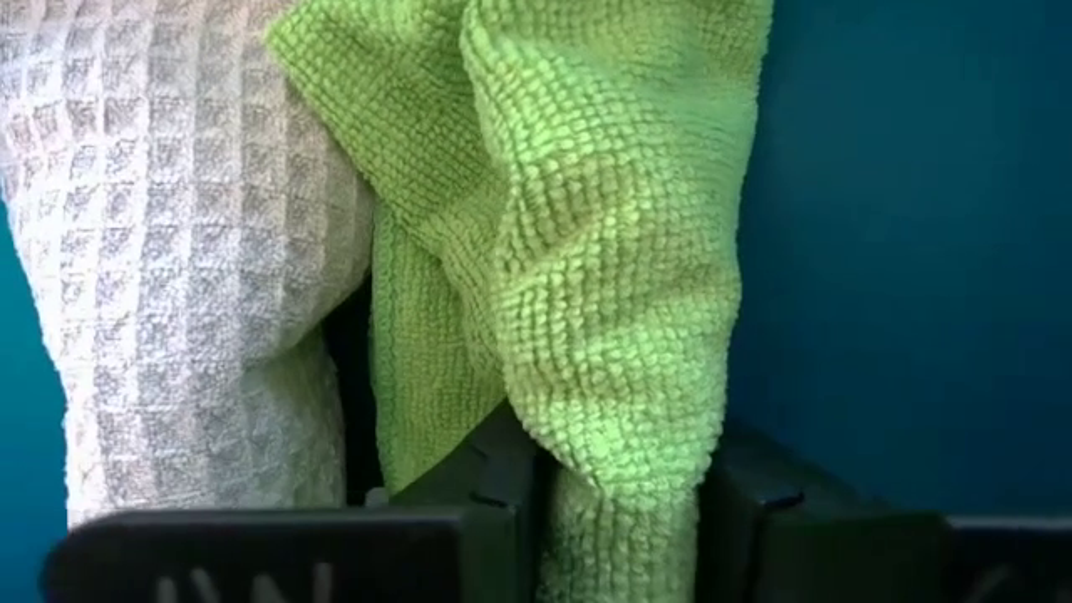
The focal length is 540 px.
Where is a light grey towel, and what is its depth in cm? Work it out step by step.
Pixel: (168, 252)
Edge pixels: (22, 262), (367, 262)
Span in pixels = 367 - 22 = 345 px
True span ~ 6.1 cm
Depth = focal length * true span / span in pixels = 540 * 6.1 / 345 = 9.5 cm
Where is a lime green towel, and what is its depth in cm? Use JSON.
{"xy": [620, 252], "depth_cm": 7.2}
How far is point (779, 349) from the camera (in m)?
0.11
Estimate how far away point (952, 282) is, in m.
0.10
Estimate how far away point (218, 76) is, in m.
0.10
